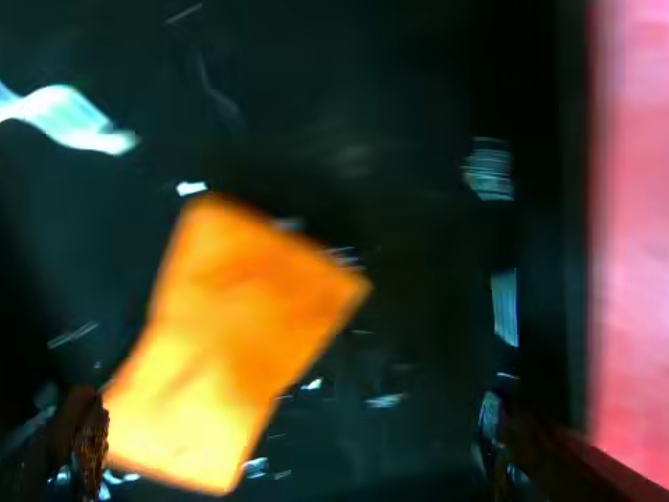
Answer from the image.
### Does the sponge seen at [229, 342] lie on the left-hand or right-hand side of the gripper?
left

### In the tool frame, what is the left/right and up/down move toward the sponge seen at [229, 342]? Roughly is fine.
2 cm left, 2 cm down

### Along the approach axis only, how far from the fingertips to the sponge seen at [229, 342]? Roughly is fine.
approx. 5 cm

